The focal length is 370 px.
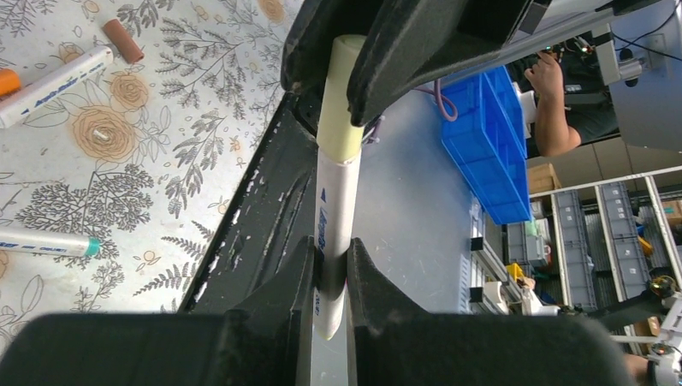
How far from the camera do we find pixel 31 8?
0.235 metres

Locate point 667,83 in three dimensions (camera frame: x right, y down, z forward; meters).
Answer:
(0.691, -0.233, 0.782)

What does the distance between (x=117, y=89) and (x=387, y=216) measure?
1.185ft

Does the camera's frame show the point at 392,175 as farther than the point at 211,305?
Yes

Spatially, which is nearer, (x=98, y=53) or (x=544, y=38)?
(x=98, y=53)

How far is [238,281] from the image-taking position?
312mm

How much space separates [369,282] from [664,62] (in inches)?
38.77

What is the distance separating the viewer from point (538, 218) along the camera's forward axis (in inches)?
161.89

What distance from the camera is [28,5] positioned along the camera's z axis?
0.772ft

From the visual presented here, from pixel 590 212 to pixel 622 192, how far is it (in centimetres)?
34.9

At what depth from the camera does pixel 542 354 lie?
32 millimetres

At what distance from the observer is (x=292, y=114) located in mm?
412

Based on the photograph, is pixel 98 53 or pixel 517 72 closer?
pixel 98 53

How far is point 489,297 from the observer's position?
752 millimetres

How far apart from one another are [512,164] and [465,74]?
35.3 centimetres

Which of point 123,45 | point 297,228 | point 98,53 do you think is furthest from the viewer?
point 297,228

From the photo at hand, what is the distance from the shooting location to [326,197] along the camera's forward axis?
11.1 centimetres

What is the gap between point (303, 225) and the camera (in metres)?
0.386

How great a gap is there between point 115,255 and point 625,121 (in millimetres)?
1131

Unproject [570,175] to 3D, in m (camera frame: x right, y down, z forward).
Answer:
(2.718, -0.214, 4.366)

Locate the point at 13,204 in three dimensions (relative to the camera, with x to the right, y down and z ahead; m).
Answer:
(-0.188, 0.006, 0.207)

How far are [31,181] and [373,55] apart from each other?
0.239m

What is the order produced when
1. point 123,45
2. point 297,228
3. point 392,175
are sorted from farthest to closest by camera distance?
point 392,175 > point 297,228 > point 123,45
